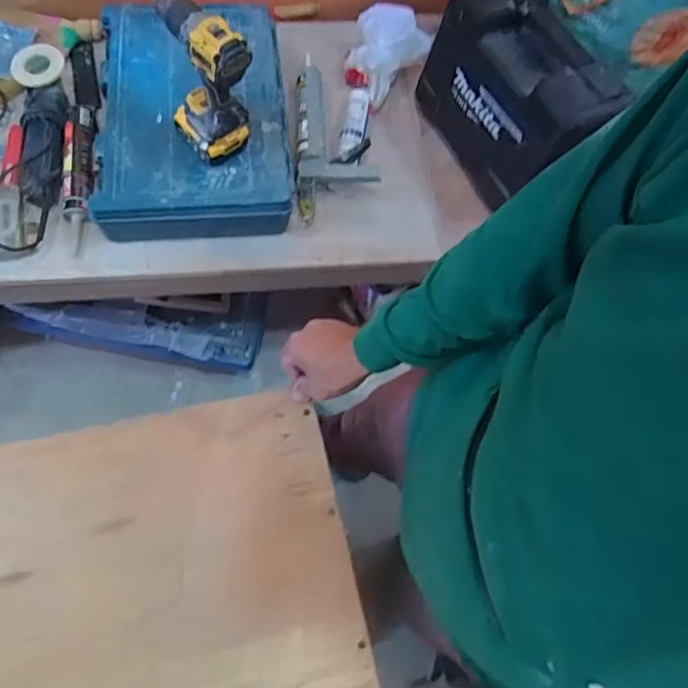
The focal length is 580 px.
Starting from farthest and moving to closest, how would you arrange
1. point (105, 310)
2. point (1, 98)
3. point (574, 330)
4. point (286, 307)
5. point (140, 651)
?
point (286, 307) > point (105, 310) > point (1, 98) > point (140, 651) > point (574, 330)

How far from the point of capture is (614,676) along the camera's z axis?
0.309 meters

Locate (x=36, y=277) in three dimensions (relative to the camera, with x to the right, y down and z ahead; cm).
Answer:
(-52.8, -11.5, 93.2)

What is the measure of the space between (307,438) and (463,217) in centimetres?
54.5

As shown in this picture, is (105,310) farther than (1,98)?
Yes

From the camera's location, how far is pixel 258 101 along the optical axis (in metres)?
0.982

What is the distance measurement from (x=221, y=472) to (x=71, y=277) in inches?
19.29

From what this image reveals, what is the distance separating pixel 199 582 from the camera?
2.154ft

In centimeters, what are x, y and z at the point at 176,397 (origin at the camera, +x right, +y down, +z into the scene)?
(-43.4, 12.7, 148.0)

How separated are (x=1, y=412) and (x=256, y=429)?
3.181 ft

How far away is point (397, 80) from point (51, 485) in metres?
0.961

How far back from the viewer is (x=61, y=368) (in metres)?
1.399

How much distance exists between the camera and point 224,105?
819 mm

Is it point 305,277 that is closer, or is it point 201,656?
point 201,656

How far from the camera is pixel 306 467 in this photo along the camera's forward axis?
27.86 inches

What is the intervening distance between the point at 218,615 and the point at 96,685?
130 mm

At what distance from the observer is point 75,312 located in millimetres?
1266

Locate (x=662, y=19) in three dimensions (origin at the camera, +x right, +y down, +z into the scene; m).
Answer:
(0.492, -0.508, 0.887)

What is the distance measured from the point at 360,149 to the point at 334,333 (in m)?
0.502

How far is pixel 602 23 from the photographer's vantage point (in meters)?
0.924

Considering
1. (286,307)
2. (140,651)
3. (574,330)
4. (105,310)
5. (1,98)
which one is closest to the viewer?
(574,330)

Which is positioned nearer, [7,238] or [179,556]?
[179,556]

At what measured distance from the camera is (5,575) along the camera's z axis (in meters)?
0.625
